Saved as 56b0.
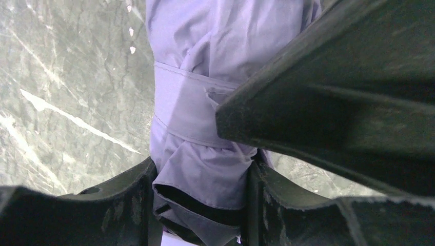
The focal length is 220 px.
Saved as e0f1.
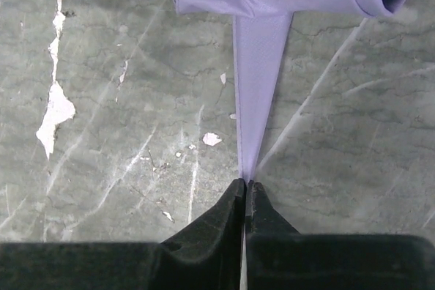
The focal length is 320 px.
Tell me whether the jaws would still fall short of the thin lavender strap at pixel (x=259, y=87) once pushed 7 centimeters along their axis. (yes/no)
No

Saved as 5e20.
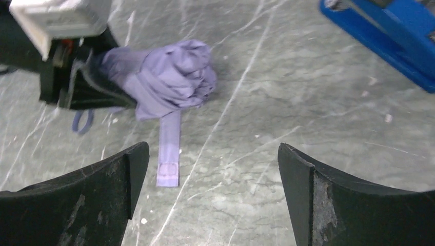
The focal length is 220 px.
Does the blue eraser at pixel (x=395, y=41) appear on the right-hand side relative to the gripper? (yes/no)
Yes

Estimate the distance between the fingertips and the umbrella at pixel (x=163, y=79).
10.7 centimeters

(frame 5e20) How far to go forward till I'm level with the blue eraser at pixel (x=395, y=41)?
10.6 centimeters

